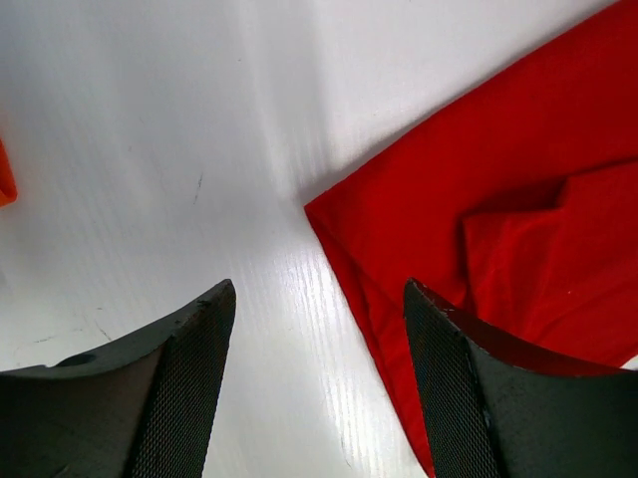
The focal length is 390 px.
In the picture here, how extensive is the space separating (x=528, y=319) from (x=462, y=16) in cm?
17.2

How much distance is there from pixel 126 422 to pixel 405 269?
160mm

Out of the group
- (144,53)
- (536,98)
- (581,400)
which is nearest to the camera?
(581,400)

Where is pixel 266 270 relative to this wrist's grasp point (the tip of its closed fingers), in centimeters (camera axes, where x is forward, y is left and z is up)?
(4.3, 2.6, 0.4)

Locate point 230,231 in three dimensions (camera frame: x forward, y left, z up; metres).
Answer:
(0.183, 0.043, 0.005)

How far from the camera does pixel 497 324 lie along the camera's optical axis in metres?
0.229

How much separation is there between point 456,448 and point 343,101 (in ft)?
0.462

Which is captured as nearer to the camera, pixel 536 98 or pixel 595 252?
pixel 536 98

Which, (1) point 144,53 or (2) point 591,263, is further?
(2) point 591,263

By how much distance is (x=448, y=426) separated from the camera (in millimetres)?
99

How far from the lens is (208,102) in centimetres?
16.3

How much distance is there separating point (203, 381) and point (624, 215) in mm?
244

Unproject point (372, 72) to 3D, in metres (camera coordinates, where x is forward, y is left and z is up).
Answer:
(0.173, -0.022, 0.076)

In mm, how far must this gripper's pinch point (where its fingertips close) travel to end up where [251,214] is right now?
55

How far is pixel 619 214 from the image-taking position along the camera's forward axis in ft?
0.732

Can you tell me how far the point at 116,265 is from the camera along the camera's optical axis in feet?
0.580

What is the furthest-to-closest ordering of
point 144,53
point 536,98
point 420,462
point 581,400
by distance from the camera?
point 420,462, point 536,98, point 144,53, point 581,400

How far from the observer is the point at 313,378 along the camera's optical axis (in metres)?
0.220

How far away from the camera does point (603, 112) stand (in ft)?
0.655

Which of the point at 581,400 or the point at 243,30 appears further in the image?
the point at 243,30

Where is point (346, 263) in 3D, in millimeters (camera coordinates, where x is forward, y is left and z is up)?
(199, -12, -11)

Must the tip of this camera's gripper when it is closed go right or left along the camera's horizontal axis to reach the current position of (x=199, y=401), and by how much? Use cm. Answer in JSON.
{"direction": "left", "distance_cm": 3.2}

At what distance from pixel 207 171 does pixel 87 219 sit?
2.20 inches

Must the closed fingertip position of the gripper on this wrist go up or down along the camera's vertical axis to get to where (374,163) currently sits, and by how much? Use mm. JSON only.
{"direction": "up", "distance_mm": 55}

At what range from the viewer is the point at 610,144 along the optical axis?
20.7 centimetres

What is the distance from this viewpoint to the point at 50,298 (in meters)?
0.175

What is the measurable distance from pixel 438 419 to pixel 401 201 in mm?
111
